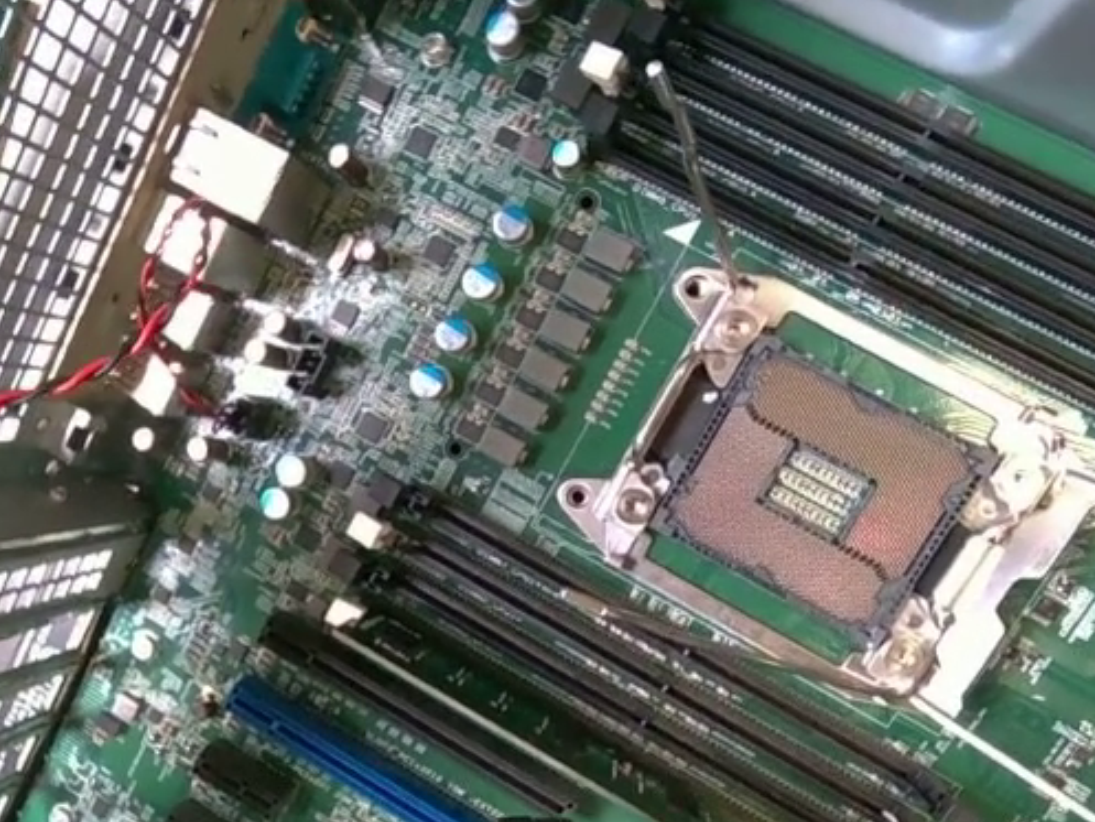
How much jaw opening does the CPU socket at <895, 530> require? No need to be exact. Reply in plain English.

Roughly 9 cm.

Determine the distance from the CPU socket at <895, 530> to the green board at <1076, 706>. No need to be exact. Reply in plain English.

Best guess: 6 cm.

